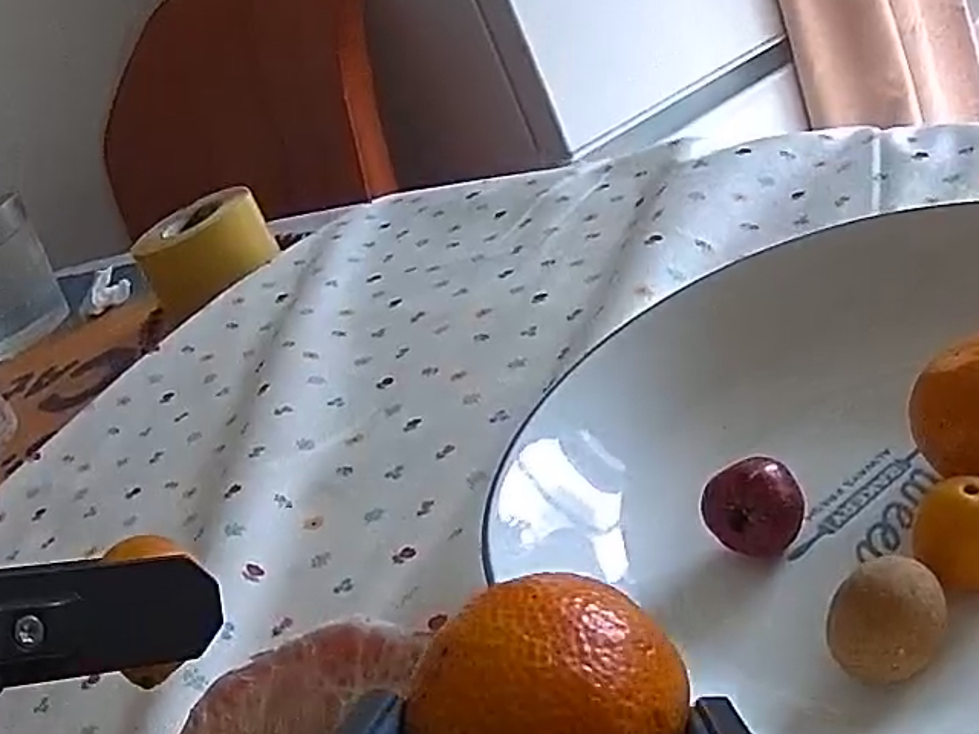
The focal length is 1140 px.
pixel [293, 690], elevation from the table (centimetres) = 1.5
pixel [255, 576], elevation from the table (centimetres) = 0.0
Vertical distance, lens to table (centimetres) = 18.9
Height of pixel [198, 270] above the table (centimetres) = 2.4
